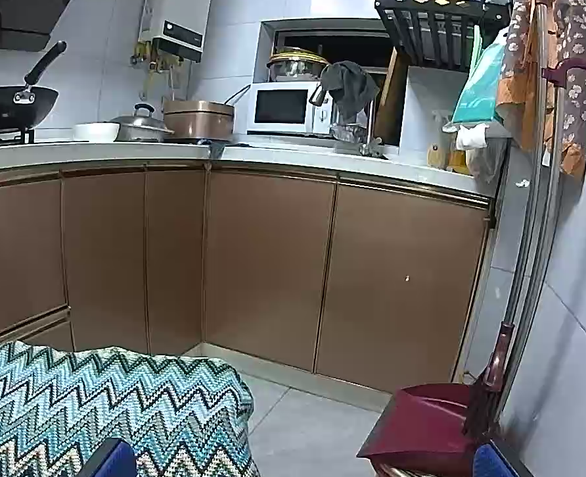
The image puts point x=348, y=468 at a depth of 97.3 cm.
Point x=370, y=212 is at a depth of 117.7 cm.
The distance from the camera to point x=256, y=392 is 131.9 cm.
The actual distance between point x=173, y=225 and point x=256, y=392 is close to 63.0 cm.
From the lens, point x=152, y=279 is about 117.2 cm away.
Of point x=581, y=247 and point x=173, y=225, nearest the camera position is point x=581, y=247.
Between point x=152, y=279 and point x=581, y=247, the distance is 111.3 cm.
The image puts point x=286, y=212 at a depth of 127.9 cm.
